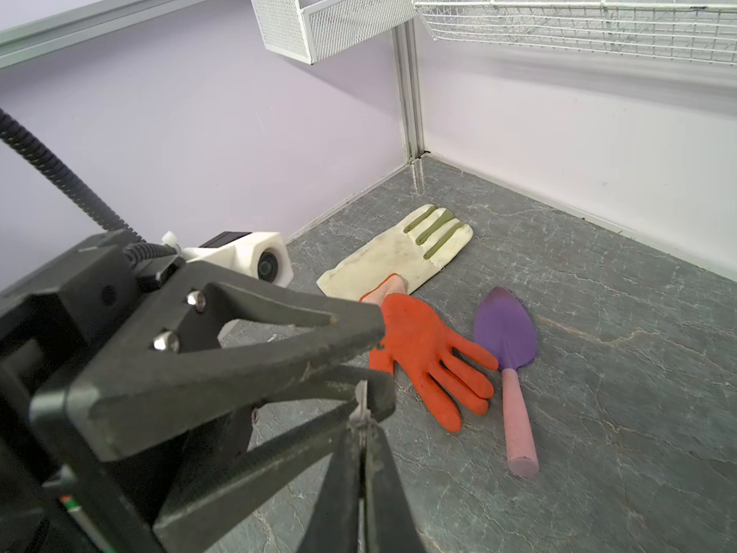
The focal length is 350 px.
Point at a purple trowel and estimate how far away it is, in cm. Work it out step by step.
Location: (503, 324)
Opposite edges: (492, 289), (533, 440)
Size in pixels = √((533 - 492)² + (440 - 289)²) = 156 px
True size ≈ 17.9 cm
Distance = focal length × true size / size in pixels = 350 × 17.9 / 156 = 40.2 cm
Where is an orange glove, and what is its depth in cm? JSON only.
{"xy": [420, 342], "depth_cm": 42.8}
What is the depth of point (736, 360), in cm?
36.1
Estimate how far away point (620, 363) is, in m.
0.384
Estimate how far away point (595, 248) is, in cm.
50.0
